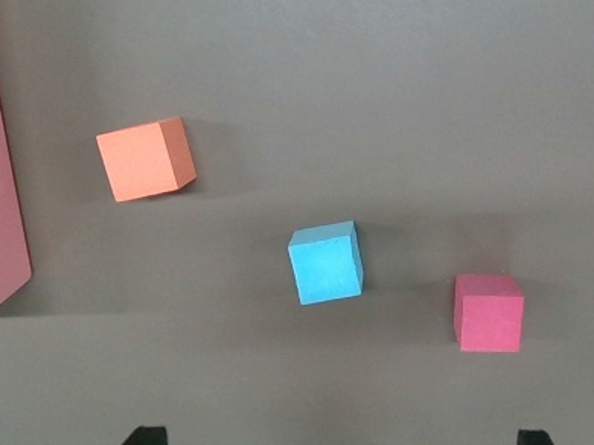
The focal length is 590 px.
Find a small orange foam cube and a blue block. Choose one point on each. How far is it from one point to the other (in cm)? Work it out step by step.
Small orange foam cube: pixel (145, 156), depth ≈ 52.5 cm
Blue block: pixel (325, 255), depth ≈ 55.2 cm
Gap in the image plane ≈ 18.2 cm
Depth gap = 55.2 − 52.5 = 2.7 cm
Total distance = √(gap in the image plane² + depth gap²) = √(18.2² + 2.7²) = 18.4 cm
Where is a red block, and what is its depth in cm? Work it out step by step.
Location: (488, 320)
Opposite edges: (488, 275), (488, 351)
Size in pixels = 351 − 275 = 76 px
True size ≈ 7.8 cm
Depth = focal length × true size ÷ size in pixels = 590 × 7.8 ÷ 76 = 60.6 cm
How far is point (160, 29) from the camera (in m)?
0.557
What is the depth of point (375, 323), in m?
0.635
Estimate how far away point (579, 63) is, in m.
0.569
